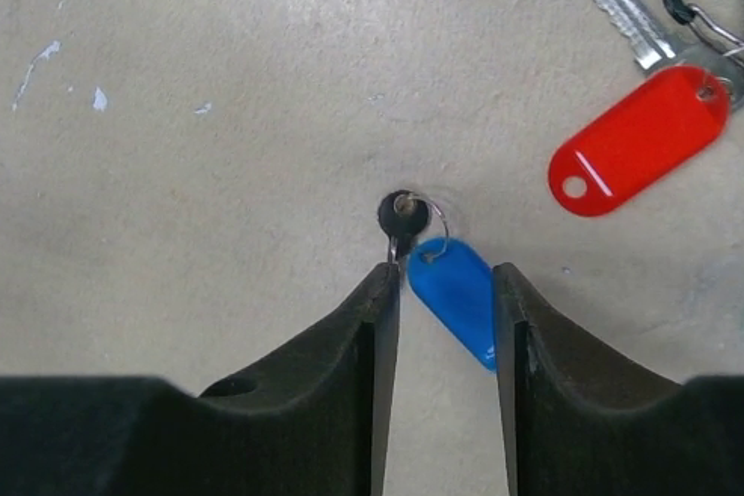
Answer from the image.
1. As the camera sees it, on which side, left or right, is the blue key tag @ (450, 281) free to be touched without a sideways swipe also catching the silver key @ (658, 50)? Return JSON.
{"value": "left"}
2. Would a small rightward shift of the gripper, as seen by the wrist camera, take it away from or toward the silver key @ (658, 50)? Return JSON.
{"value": "toward"}
